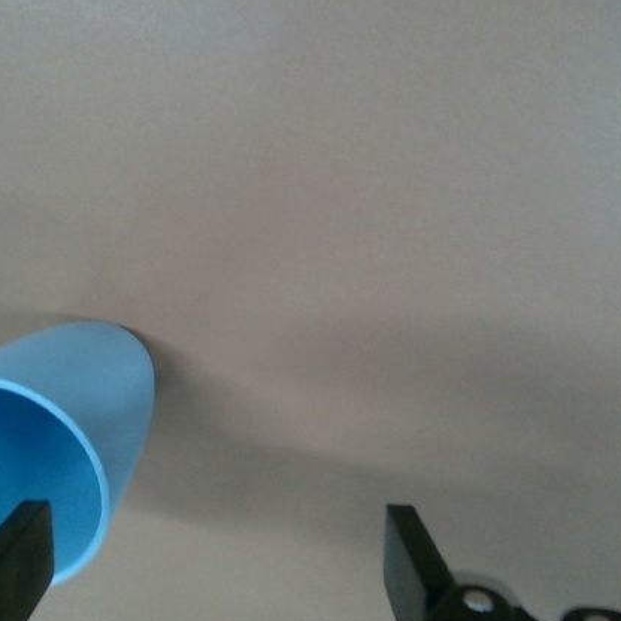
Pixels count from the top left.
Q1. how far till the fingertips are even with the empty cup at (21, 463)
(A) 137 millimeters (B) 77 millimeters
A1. (B)

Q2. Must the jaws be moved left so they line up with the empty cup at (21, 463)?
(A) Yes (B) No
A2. (A)

